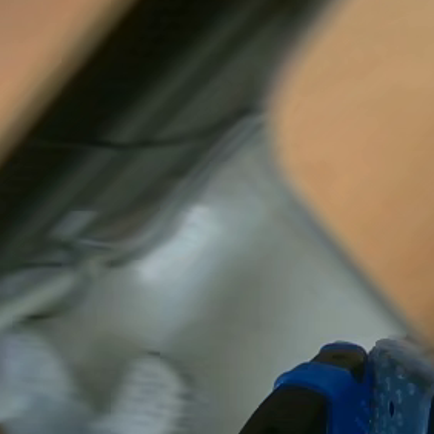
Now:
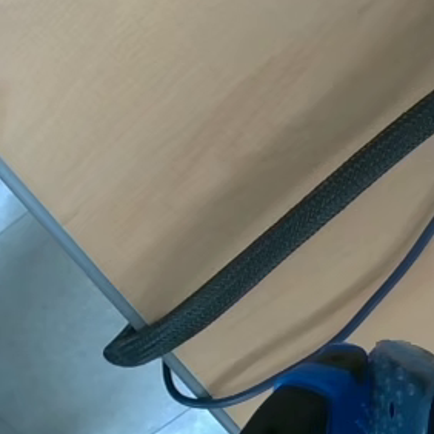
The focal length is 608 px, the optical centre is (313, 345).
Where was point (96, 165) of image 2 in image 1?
[397, 220]
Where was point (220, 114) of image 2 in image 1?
out of view
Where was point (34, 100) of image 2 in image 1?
[350, 171]
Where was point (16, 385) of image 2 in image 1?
[220, 416]
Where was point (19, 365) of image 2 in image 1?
[222, 397]
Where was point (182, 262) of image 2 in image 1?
out of view
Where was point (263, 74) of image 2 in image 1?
out of view
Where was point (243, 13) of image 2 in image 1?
out of view
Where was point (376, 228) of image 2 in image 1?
out of view
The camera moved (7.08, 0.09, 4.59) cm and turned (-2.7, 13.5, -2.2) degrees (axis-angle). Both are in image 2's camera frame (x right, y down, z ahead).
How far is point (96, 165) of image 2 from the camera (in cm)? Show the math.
In image 1: (397, 220)
Lens distortion: small
With the camera's turn undone = (397, 220) rotated by (2.7, -13.5, 2.2) degrees = (258, 191)
Parallax in x = 258 - 96 = 162 px
Pixels from centre = 258 - 313 = -55 px
Depth = (focal length * move right - pixels from centre * move ahead) / parallax = (608 * 7.08 - (-55) * 4.59) / 162 = (4304.64 - (-252.45)) / 162 = 4557.09 / 162 = 28.1 cm
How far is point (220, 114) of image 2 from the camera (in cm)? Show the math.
In image 1: out of view, so can't triangulate
Depth by eye ≈ 27.1 cm
